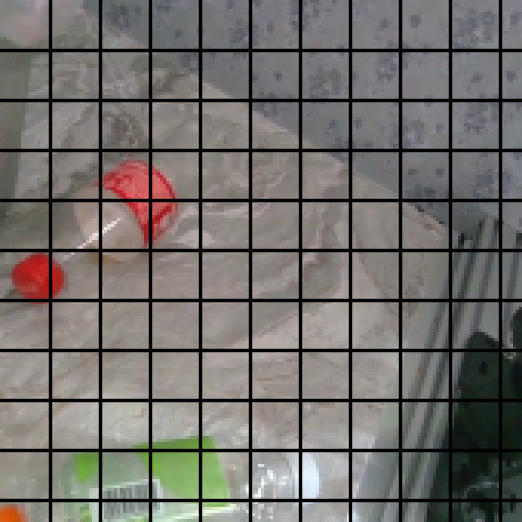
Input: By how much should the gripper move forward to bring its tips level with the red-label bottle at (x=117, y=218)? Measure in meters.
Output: 0.289 m
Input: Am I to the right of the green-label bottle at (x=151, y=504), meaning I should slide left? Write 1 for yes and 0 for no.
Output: 1
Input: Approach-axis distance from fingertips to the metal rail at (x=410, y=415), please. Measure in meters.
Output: 0.270 m
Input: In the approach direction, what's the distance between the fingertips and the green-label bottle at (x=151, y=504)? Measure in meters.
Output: 0.117 m
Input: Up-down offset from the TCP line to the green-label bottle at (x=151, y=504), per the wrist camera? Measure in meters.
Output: down by 0.129 m
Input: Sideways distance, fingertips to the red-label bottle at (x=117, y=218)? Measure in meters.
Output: left by 0.099 m
